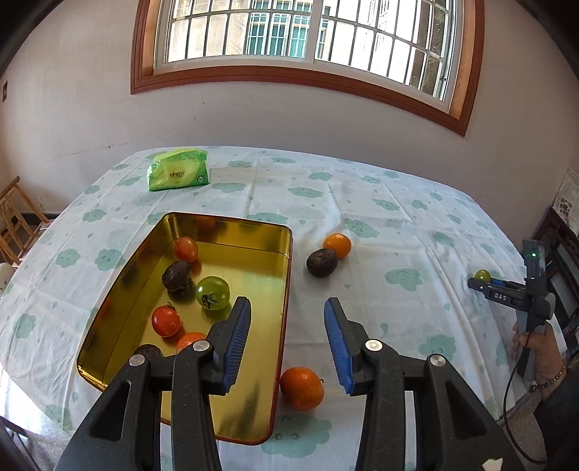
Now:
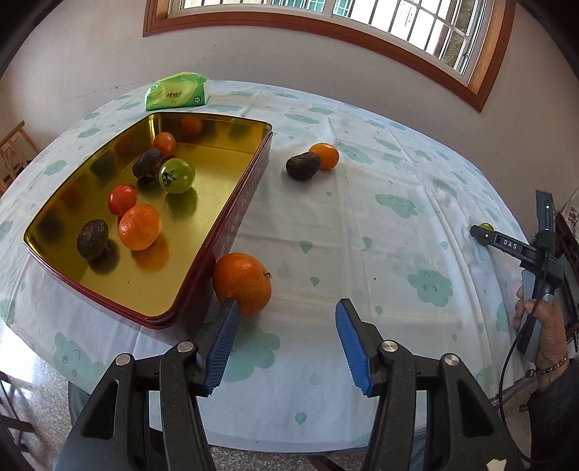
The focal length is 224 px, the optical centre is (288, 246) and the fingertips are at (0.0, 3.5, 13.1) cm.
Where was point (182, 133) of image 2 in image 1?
[198, 229]
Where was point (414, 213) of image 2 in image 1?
[419, 283]
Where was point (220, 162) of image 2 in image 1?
[243, 263]
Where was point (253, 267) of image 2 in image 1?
[309, 377]
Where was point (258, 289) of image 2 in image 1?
[315, 392]
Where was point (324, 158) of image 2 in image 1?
[338, 252]
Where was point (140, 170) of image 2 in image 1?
[173, 285]
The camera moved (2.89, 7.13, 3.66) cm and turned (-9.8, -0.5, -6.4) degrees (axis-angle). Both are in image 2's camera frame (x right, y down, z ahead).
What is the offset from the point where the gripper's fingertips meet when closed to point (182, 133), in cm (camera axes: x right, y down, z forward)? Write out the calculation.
Same point in image 1: (198, 229)
Lens distortion: too large to triangulate
Estimated depth ≈ 24.8 cm
Right of the camera ≈ -14.2 cm
Down from the camera ≈ -15.1 cm
Offset = (right, down, depth) - fingertips = (-14.2, -15.1, 24.8) - (0.0, 3.5, 13.1) = (-14.2, -18.6, 11.7) cm
Would closing now pinch that exact spot? no
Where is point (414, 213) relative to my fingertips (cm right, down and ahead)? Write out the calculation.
Same point in image 1: (419, 283)
Lens distortion: too large to triangulate
Estimated depth ≈ 26.3 cm
Right of the camera ≈ 16.9 cm
Down from the camera ≈ -4.3 cm
Offset = (right, down, depth) - fingertips = (16.9, -4.3, 26.3) - (0.0, 3.5, 13.1) = (16.9, -7.8, 13.2) cm
Would closing now pinch that exact spot? no
